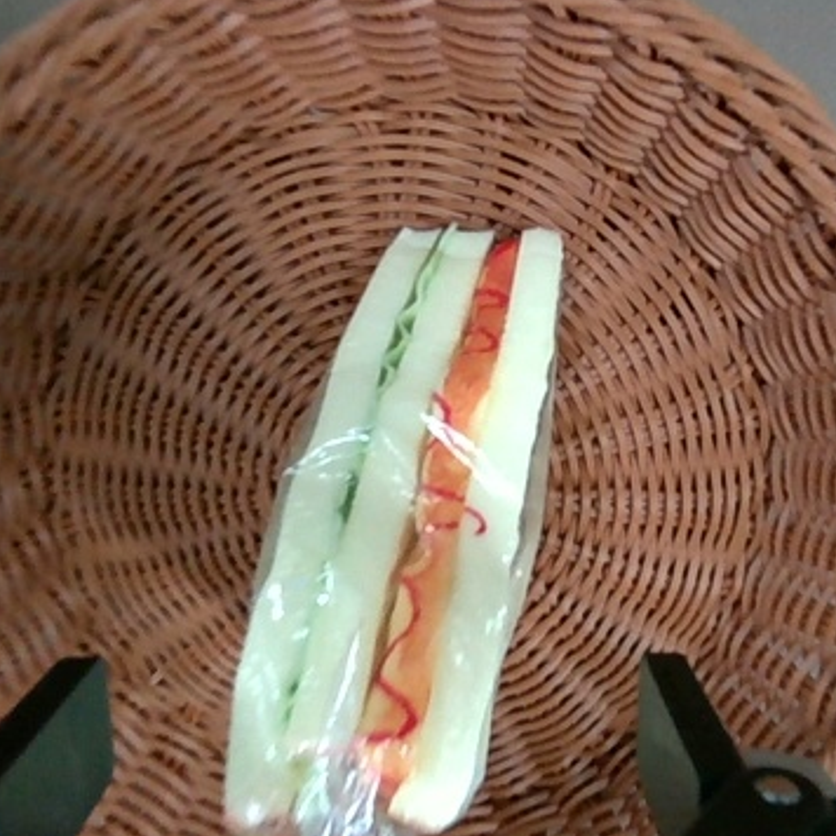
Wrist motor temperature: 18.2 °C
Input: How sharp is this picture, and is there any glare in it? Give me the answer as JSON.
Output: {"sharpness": "slightly soft", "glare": true, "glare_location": "on the clear plastic wrapping"}
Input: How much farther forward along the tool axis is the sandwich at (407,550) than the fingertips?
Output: about 0.9 inches
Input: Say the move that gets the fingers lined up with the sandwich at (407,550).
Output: left: 0.2 inches; up: 0.7 inches
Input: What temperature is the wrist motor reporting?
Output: 18.2 °C
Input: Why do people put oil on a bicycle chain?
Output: Oil reduces friction and wear and helps keep the chain from rusting.
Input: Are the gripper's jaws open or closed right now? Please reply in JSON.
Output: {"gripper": "open"}
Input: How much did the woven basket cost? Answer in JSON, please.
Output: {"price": null, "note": "can't tell the price from a photo"}
